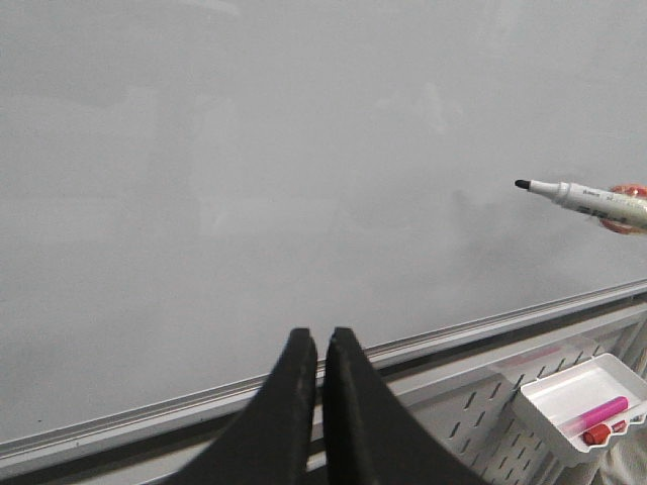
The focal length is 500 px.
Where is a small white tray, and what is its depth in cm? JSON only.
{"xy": [549, 401], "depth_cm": 54.2}
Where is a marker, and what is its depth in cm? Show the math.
Position in the image: (610, 206)
Opposite edges: (579, 211), (585, 186)
Size in the image = √((585 − 579)² + (211 − 186)²) = 26 px
True size ≈ 1.4 cm
Depth = focal length × true size / size in the image = 500 × 1.4 / 26 = 26.9 cm
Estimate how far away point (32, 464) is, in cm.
22.6
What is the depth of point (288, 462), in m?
0.065
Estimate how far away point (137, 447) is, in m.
0.270
